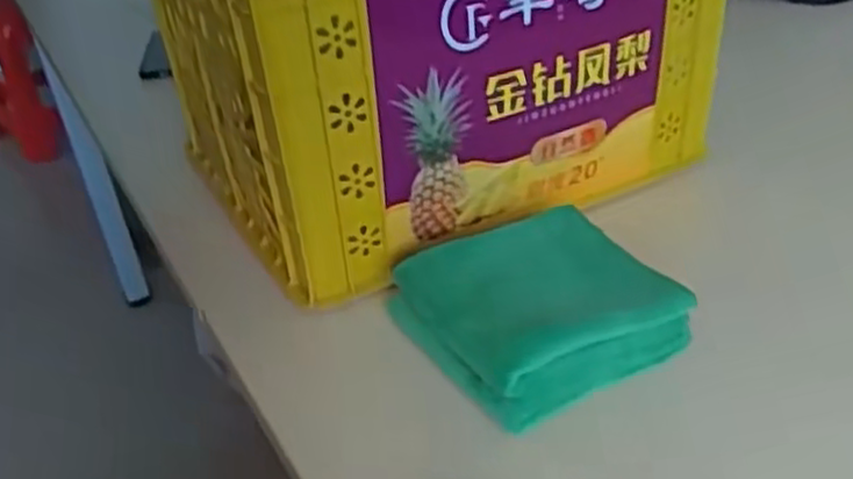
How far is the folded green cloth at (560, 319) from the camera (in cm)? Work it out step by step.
Opposite edges: (388, 310), (695, 298)
True span ≈ 23.2 cm
Span in pixels = √((695 - 388)² + (310 - 298)²) = 307 px
Focal length ≈ 850 px
Depth = focal length × true span / span in pixels = 850 × 23.2 / 307 = 64.2 cm
